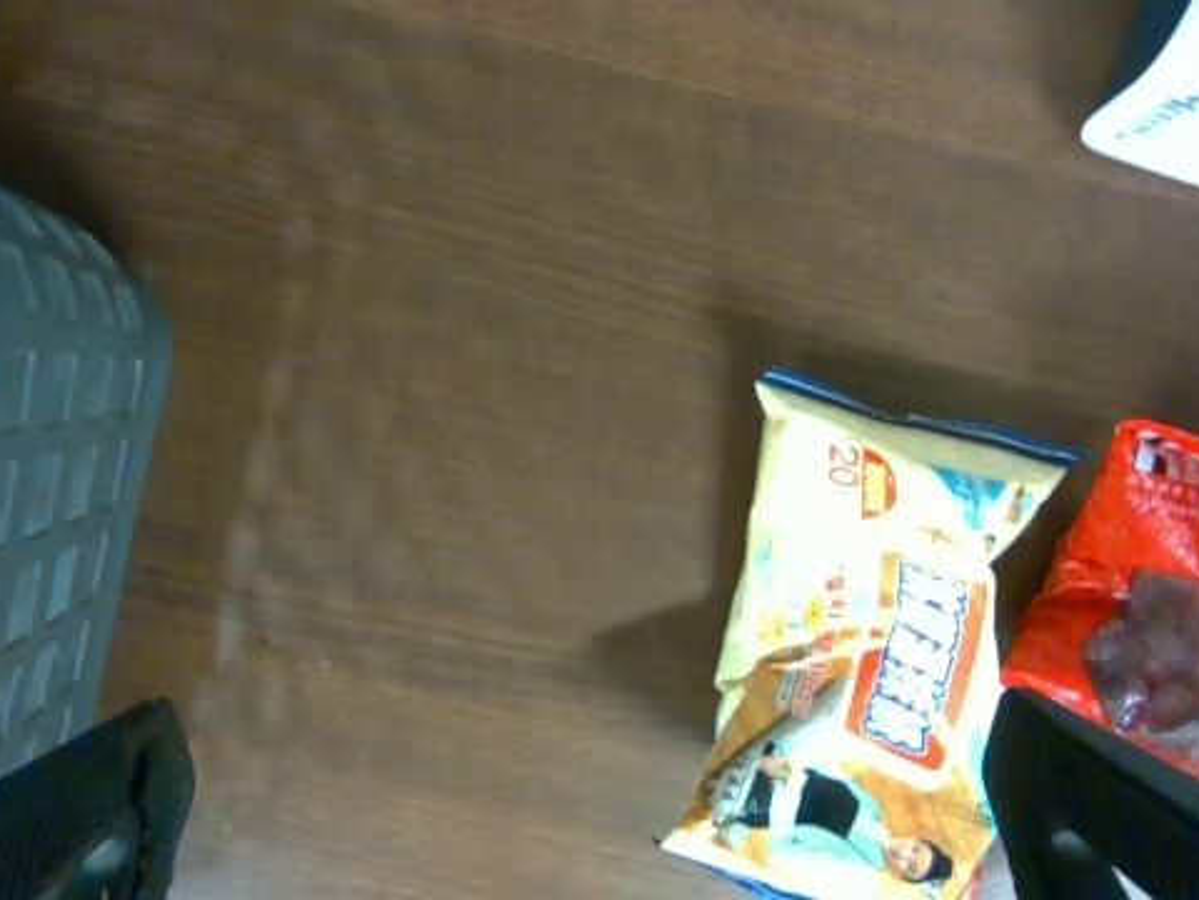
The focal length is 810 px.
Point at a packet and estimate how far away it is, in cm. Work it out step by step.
Location: (838, 811)
Opposite edges: (730, 620), (999, 678)
Apparent size = √((999 - 730)² + (678 - 620)²) = 275 px
True size ≈ 10.6 cm
Distance = focal length · true size / apparent size = 810 · 10.6 / 275 = 31.2 cm
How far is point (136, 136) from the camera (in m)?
0.346
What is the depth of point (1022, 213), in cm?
34.5
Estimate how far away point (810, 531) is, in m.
0.321
